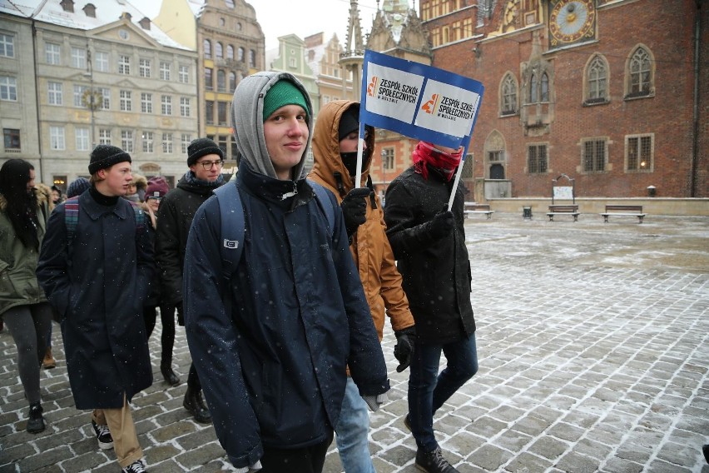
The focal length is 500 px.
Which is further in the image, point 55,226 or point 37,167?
point 37,167

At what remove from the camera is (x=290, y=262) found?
1871mm

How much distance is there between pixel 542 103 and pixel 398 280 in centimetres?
3499

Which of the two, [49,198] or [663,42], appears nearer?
[49,198]

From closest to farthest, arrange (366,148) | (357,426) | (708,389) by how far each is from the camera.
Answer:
1. (357,426)
2. (366,148)
3. (708,389)

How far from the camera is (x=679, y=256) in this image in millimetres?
12250

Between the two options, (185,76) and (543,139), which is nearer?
(543,139)

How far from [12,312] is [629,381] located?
5439mm

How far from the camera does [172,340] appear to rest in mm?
5016

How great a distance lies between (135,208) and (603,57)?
34683 mm

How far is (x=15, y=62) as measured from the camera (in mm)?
37375

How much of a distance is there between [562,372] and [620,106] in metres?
31.1

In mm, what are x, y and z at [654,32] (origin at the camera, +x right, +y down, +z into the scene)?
(17659, -11977, 29359)

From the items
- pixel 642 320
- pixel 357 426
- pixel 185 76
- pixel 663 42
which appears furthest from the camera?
pixel 185 76

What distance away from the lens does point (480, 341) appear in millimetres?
5988

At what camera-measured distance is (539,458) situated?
11.0 ft

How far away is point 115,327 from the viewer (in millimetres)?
3193

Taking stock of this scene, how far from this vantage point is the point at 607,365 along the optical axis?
511 cm

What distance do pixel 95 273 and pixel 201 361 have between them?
1910 millimetres

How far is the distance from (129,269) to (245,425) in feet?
6.85

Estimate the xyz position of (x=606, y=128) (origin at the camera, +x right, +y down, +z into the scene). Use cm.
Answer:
(1588, -680, 3147)

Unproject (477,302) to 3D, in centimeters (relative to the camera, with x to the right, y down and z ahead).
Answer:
(198, 107, 805)

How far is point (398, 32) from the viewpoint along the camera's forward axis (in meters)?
46.6
